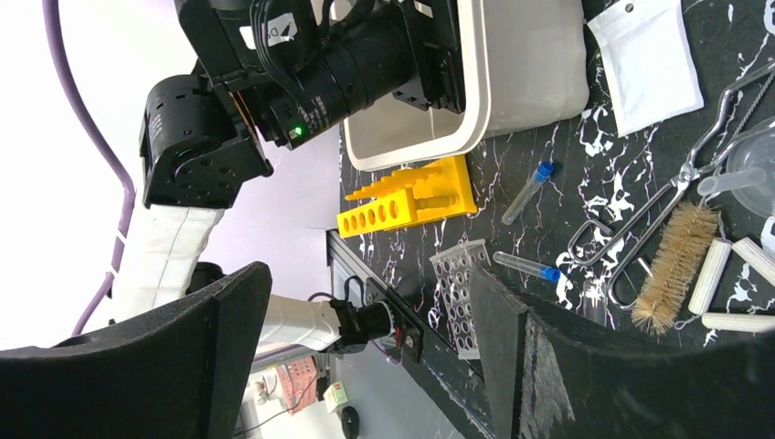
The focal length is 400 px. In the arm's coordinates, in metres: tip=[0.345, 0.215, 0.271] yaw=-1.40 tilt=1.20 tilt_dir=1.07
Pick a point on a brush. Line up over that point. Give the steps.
Brush: at (690, 230)
Where the gripper would land: (705, 207)
Error right in the picture ≈ -0.003 m
Error up in the picture ≈ -0.017 m
Picture right, in the arm's axes = (cos(yaw), sin(yaw)) = (cos(-1.40), sin(-1.40)) = (0.170, -0.985)
Picture up, in the arm's axes = (-sin(yaw), cos(yaw)) = (0.985, 0.170)
Move = error right × picture right + error up × picture up = -0.003 × (0.170, -0.985) + (-0.017) × (0.985, 0.170) = (-0.017, 0.000) m
Goal = tip + move = (0.345, 0.215) + (-0.017, 0.000) = (0.328, 0.215) m
Distance to move = √((-0.017)² + 0.000²) = 0.017 m
Lined up before moving (within 0.02 m)? 0.017 < 0.02, so yes
